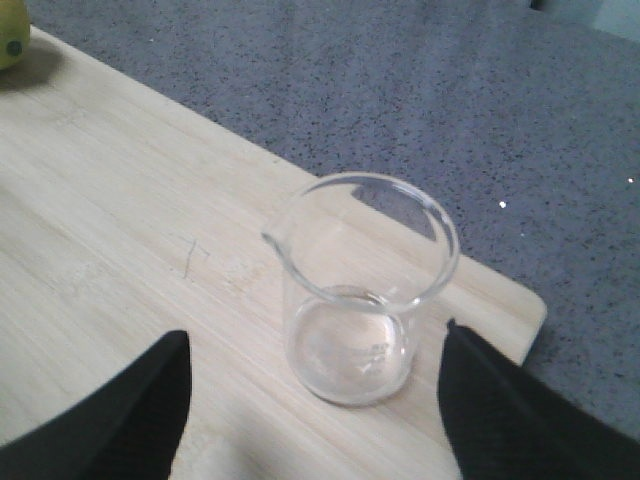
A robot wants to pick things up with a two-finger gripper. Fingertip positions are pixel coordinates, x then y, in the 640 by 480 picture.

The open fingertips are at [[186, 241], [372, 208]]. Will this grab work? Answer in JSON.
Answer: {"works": false, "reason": "slips"}

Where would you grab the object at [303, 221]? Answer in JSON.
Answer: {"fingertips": [[281, 208], [453, 309]]}

